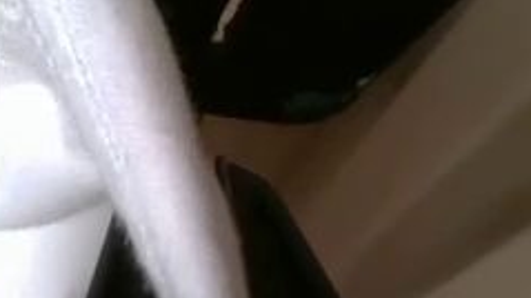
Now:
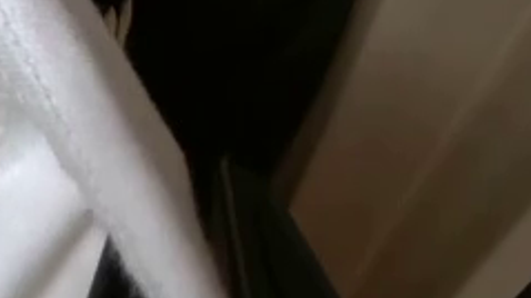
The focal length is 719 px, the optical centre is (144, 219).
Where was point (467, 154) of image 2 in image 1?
out of view
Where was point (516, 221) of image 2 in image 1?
out of view
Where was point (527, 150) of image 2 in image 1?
out of view
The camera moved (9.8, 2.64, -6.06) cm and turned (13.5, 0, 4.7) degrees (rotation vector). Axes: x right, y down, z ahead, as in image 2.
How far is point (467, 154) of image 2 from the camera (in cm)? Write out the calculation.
Same point in image 1: out of view, so can't triangulate
Depth ≈ 72.2 cm
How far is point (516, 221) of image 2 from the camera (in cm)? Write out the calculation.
Same point in image 1: out of view, so can't triangulate
Depth ≈ 70.2 cm
